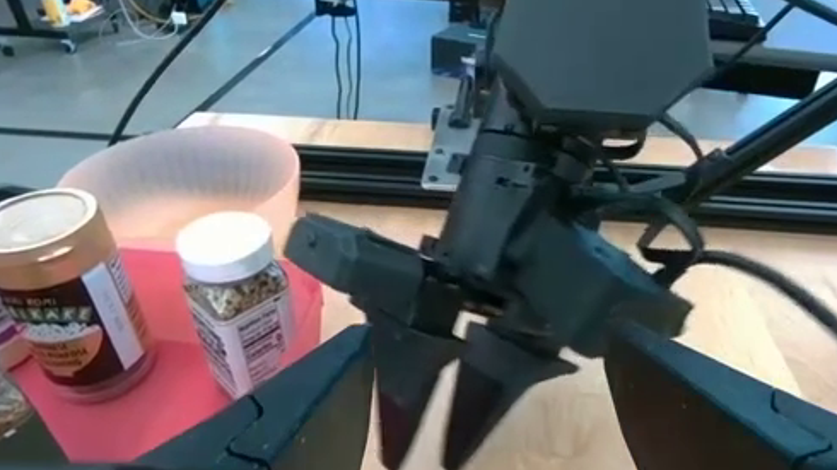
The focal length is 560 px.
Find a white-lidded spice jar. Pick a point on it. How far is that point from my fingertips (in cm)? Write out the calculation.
Where the fingertips would meet: at (484, 339), depth ≈ 11.0 cm
White-lidded spice jar: at (236, 281), depth ≈ 26.3 cm
Ahead = object depth - fingertip depth = 26.3 - 11.0 = 15.3 cm
Right of the fingertips ≈ -10.4 cm
Down from the fingertips ≈ -0.1 cm
Straight-line distance = √(ahead² + right² + down²) = √(15.3² + (-10.4)² + (-0.1)²) = 18.5 cm
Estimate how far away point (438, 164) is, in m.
0.509
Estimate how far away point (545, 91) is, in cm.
16.0
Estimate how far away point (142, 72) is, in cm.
317.7
